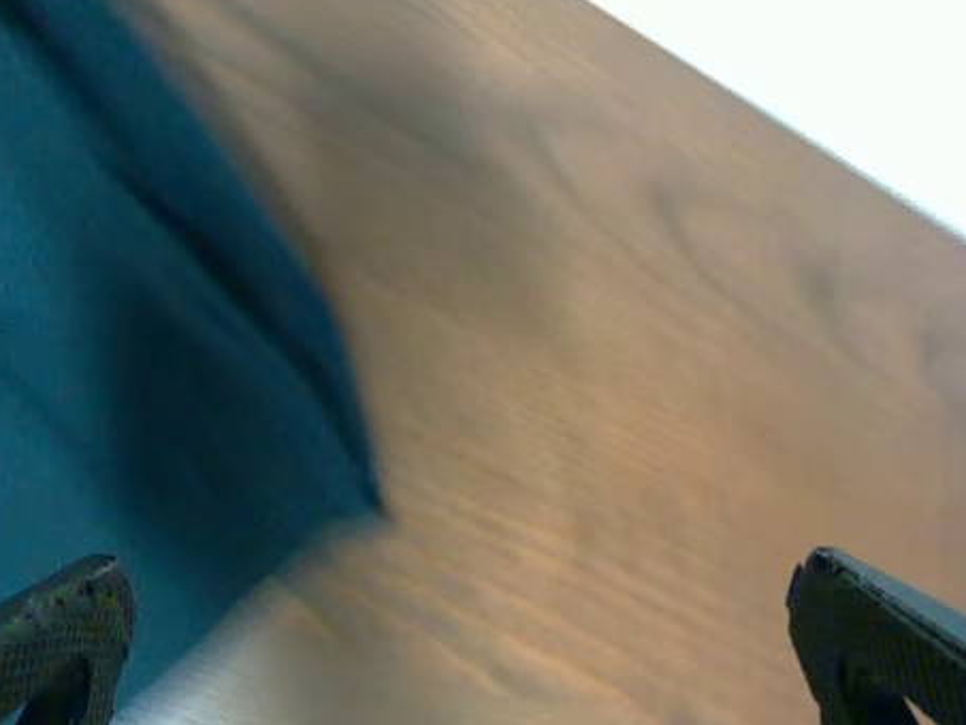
**Question:** Could you estimate how far the navy cloth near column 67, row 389 is from the fingertips of the gripper, in mm? Answer in JSON.
**Answer:** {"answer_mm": 201}

